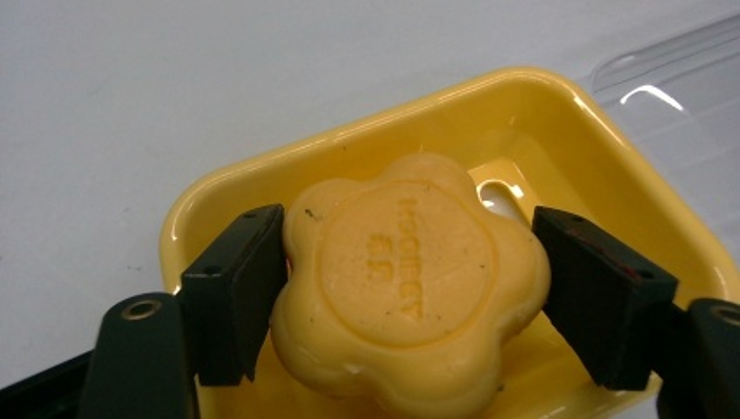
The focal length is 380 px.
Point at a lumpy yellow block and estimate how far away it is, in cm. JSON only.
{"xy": [417, 285], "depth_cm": 6.6}
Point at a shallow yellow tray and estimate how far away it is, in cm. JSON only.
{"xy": [515, 123], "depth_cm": 12.6}
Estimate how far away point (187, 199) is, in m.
0.102
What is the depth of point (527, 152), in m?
0.129
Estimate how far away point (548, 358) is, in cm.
10.5
